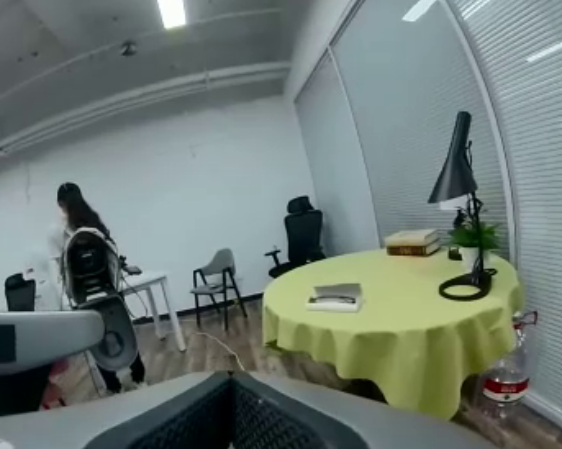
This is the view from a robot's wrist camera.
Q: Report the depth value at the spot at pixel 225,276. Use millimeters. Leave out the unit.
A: 2421
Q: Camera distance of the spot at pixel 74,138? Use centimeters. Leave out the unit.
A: 259.7
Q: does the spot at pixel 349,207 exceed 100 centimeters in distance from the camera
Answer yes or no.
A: Yes.
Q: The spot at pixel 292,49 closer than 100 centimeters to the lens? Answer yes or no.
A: No.
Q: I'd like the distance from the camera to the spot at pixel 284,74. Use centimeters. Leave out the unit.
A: 291.8
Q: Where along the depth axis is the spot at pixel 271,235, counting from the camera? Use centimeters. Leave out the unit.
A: 313.9
